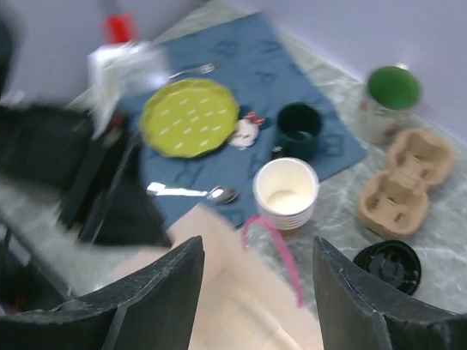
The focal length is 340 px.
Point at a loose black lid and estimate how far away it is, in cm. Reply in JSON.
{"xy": [388, 267], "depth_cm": 51.4}
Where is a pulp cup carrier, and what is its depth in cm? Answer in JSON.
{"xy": [408, 180], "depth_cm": 58.1}
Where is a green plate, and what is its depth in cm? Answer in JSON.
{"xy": [189, 117], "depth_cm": 70.4}
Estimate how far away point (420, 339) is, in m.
0.045
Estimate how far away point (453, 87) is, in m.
0.629
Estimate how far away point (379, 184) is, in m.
0.591
